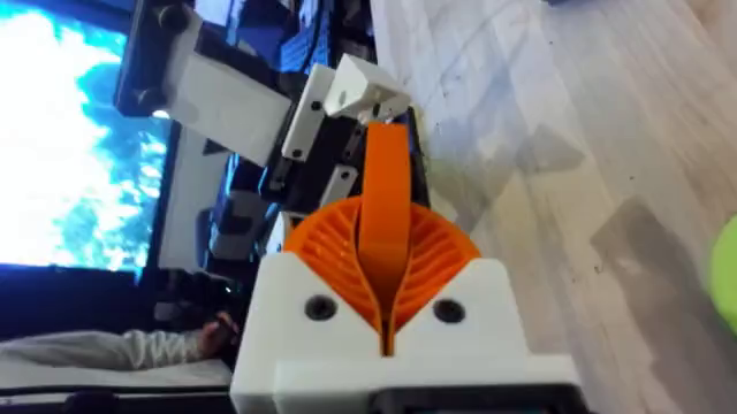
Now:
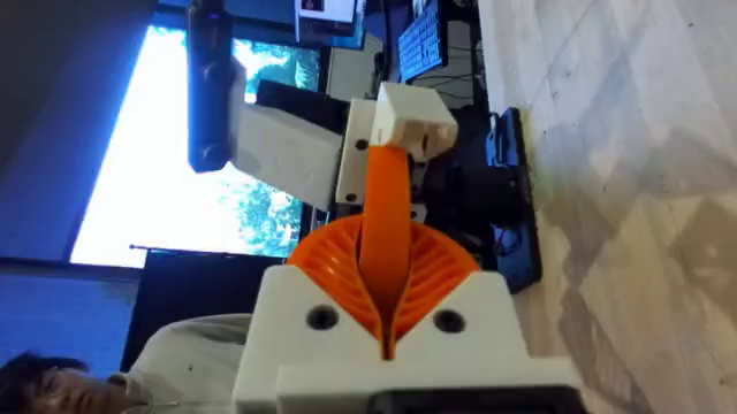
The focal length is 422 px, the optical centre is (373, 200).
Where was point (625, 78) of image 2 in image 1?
[505, 82]
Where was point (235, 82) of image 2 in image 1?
[187, 28]
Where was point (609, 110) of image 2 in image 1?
[493, 106]
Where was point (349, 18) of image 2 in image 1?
[224, 22]
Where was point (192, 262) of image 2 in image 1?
[4, 272]
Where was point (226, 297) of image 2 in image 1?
[50, 313]
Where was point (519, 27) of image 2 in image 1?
[414, 42]
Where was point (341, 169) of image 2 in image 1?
[292, 126]
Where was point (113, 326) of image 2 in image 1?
out of view
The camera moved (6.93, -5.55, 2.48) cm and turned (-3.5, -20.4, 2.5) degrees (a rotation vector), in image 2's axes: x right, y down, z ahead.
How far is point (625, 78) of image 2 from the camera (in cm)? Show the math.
Same point in image 1: (505, 82)
Lens distortion: small
Without the rotation = (505, 82) rotated by (3.5, 20.4, -2.5) degrees = (698, 15)
Shift in x = 698 - 625 = 73 px
Pixels from centre = 698 - 373 = 325 px
Depth = (focal length · move right - pixels from centre · move ahead) / shift = (422 · 6.93 - 325 · 2.48) / 73 = (2924.46 - 806) / 73 = 2118.46 / 73 = 29.0 cm
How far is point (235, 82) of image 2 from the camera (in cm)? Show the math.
Same point in image 1: (187, 28)
Lens distortion: small
Without the rotation = (187, 28) rotated by (3.5, 20.4, -2.5) degrees = (338, 18)
Shift in x = 338 - 235 = 103 px
Pixels from centre = 338 - 373 = -35 px
Depth = (focal length · move right - pixels from centre · move ahead) / shift = (422 · 6.93 - (-35) · 2.48) / 103 = (2924.46 - (-86.8)) / 103 = 3011.26 / 103 = 29.2 cm
